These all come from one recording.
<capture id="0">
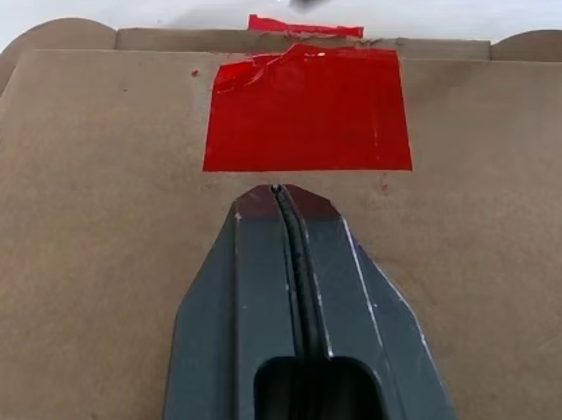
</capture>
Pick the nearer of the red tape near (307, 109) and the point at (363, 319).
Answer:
The point at (363, 319).
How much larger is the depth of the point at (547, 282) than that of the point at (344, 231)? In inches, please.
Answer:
0.9 in.
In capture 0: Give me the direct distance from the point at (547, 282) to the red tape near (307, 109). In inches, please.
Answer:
2.4 in.
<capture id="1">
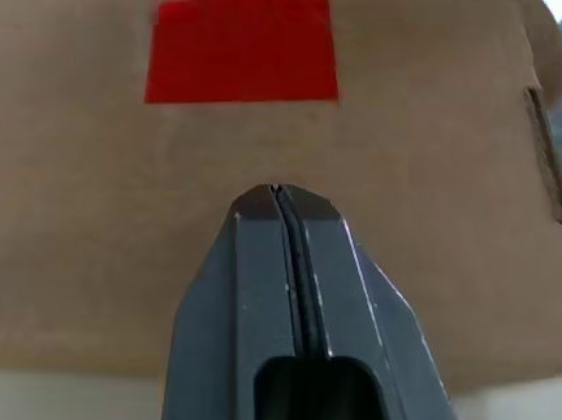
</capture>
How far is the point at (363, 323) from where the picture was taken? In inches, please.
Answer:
2.5 in.
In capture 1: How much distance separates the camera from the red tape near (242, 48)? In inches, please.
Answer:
4.6 in.
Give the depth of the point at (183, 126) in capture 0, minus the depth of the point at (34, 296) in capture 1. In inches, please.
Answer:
0.9 in.
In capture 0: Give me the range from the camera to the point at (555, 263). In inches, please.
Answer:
4.0 in.
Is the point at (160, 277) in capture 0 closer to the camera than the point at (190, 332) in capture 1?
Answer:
No.
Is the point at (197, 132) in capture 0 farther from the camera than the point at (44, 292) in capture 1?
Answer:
Yes.
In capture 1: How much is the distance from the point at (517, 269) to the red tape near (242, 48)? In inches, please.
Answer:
2.9 in.
